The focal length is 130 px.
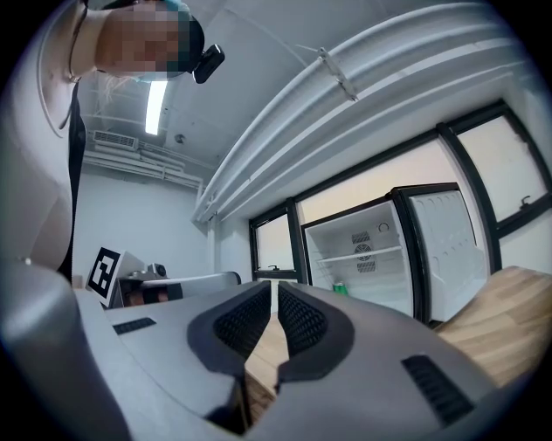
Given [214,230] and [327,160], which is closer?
[327,160]

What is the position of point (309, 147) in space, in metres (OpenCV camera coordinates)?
(0.314, -0.682, 1.105)

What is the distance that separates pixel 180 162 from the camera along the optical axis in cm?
216.3

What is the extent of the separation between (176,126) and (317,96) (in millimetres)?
2337

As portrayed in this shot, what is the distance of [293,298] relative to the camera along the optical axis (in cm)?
8.3

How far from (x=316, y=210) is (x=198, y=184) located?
2379mm

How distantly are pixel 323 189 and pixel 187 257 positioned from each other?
243.6 centimetres

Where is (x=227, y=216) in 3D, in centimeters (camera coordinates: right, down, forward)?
(-87.4, -7.6, 228.9)

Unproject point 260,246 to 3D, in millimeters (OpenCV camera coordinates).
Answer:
(-232, 399, 1972)

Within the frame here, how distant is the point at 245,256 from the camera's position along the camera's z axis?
198.1 centimetres

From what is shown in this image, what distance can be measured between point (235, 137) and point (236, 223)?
1.560m

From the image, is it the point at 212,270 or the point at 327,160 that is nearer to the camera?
the point at 327,160

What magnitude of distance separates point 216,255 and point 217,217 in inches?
29.11

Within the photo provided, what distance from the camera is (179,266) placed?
1920mm

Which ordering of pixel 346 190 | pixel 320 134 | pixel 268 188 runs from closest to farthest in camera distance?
1. pixel 320 134
2. pixel 346 190
3. pixel 268 188

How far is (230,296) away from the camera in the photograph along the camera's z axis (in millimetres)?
76

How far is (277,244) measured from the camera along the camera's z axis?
5.598ft

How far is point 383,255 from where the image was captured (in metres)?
0.490

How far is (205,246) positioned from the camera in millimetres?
2385

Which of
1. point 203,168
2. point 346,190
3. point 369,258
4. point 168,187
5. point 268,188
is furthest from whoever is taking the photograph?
point 203,168

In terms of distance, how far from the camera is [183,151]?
2178 millimetres

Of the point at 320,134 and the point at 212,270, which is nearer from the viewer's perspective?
the point at 320,134

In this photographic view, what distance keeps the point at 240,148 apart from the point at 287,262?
4.302 feet
